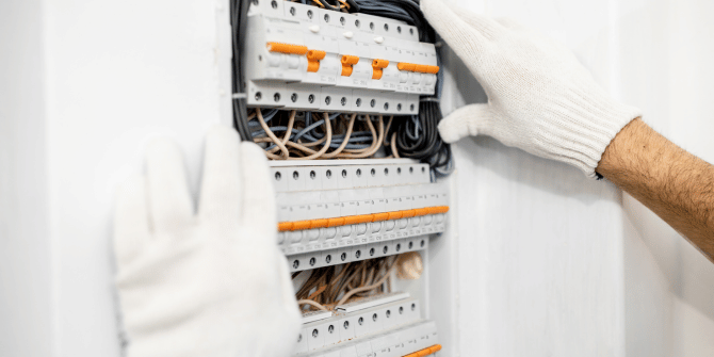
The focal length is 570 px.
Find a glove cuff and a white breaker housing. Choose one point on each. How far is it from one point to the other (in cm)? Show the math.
Glove cuff: pixel (586, 128), depth ≈ 50.9 cm
White breaker housing: pixel (354, 204), depth ≈ 52.5 cm
Gap in the image plane ≈ 22.0 cm
Depth gap = 52.5 - 50.9 = 1.6 cm
Total distance = √(gap in the image plane² + depth gap²) = √(22.0² + 1.6²) = 22.1 cm
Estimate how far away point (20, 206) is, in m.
0.37
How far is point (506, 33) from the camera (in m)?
0.54
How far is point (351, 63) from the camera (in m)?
0.51
